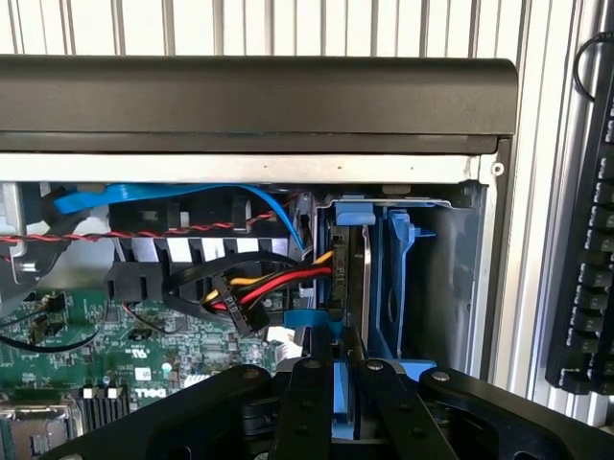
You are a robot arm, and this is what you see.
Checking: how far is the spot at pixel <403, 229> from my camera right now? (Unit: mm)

181 mm

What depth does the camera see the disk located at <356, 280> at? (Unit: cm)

17.4 cm

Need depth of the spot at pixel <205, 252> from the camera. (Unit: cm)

22.6 cm

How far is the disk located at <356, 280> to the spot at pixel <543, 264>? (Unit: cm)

25.1 cm

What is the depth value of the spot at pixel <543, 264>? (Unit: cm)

33.8 cm

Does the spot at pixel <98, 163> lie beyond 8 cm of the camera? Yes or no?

Yes

